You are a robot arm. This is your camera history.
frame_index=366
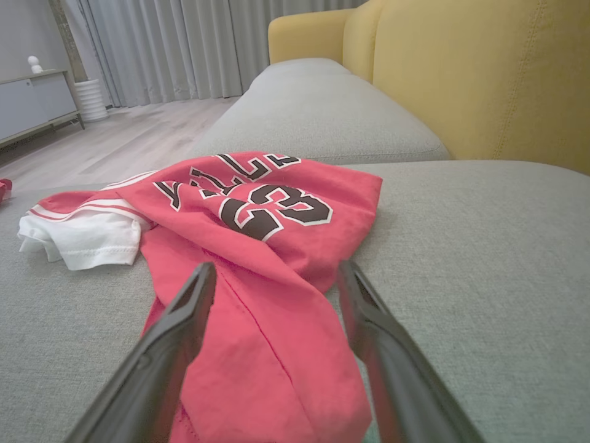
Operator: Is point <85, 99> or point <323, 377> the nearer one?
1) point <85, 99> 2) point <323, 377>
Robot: 2) point <323, 377>
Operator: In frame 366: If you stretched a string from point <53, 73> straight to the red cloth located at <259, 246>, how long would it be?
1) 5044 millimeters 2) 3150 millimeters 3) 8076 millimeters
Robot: 2) 3150 millimeters
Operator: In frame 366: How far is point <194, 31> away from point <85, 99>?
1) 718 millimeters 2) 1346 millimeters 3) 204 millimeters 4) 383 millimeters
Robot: 2) 1346 millimeters
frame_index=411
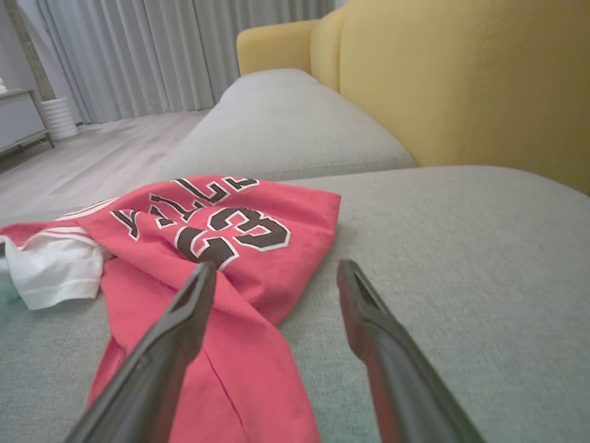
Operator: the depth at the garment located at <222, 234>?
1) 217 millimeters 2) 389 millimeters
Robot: 1) 217 millimeters
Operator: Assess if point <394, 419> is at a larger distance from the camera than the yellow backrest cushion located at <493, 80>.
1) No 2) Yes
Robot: 1) No
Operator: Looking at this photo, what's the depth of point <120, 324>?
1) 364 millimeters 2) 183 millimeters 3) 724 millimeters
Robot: 2) 183 millimeters
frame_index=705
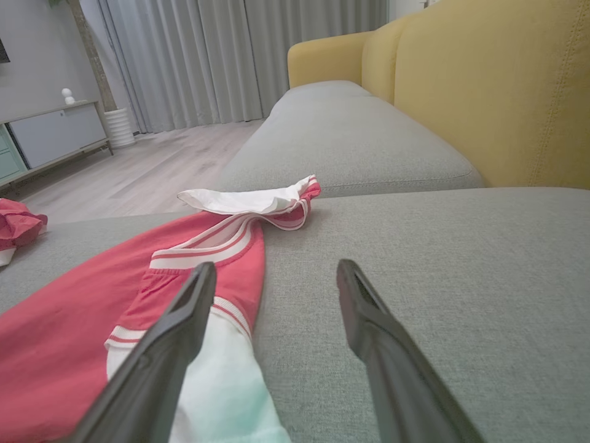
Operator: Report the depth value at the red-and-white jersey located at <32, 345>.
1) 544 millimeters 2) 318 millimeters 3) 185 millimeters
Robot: 3) 185 millimeters
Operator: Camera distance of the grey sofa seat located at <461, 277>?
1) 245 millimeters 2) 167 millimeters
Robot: 1) 245 millimeters
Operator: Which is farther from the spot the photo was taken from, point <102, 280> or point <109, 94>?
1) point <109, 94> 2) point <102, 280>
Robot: 1) point <109, 94>
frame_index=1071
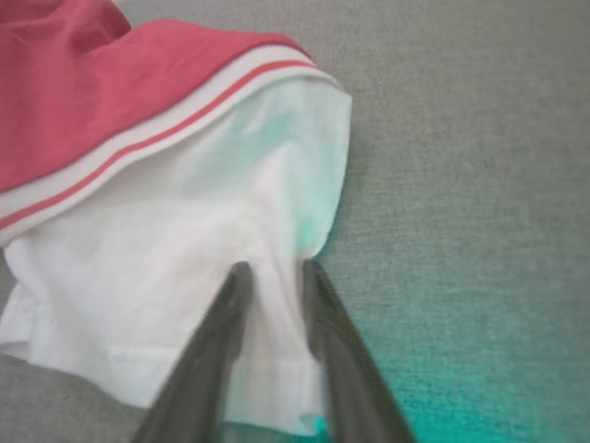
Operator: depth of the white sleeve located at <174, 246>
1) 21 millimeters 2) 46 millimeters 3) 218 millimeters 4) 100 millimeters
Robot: 4) 100 millimeters
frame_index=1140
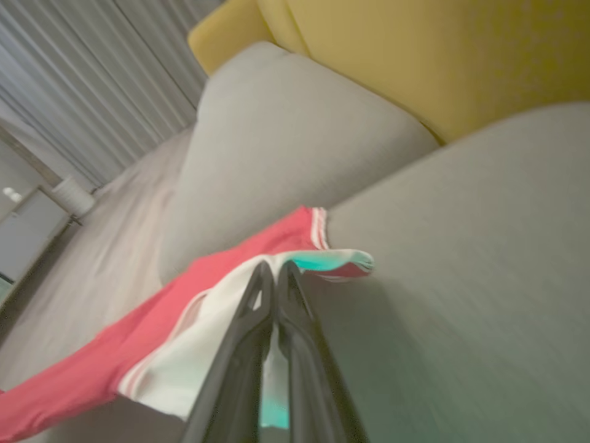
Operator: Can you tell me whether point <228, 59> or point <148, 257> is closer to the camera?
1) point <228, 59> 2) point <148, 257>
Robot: 2) point <148, 257>
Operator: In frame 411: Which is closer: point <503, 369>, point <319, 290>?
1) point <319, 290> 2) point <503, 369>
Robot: 2) point <503, 369>
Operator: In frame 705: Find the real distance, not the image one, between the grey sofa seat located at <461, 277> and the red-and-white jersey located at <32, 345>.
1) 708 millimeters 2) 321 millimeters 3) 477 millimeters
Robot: 2) 321 millimeters
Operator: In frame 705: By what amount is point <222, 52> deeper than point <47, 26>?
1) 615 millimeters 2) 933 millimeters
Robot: 2) 933 millimeters
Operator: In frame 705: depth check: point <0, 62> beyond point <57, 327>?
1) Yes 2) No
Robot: 1) Yes
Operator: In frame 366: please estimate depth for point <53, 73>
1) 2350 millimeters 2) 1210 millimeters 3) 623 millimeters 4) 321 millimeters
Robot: 1) 2350 millimeters
